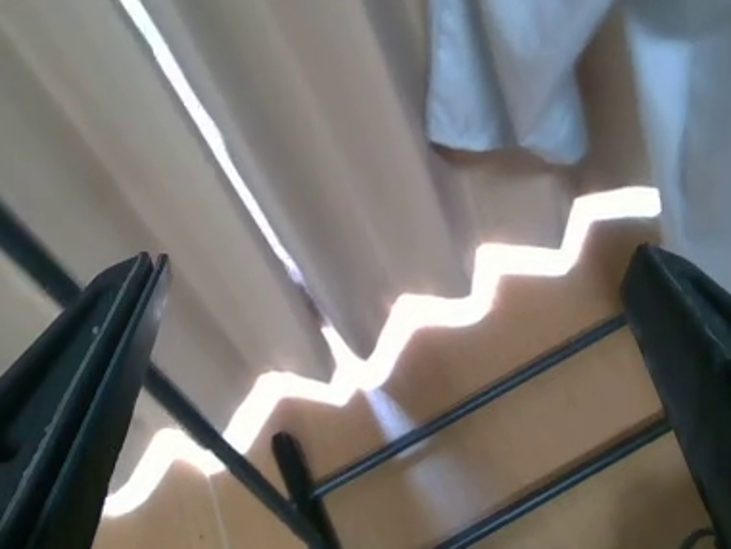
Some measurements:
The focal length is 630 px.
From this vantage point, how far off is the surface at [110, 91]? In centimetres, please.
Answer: About 70.0cm.
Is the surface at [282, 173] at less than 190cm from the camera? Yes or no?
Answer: Yes.
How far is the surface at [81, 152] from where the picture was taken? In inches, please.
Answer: About 28.3in.
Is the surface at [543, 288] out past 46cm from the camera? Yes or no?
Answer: Yes.
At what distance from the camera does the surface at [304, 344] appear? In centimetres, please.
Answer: About 101.4cm.
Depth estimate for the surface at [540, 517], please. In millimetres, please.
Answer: About 805mm.
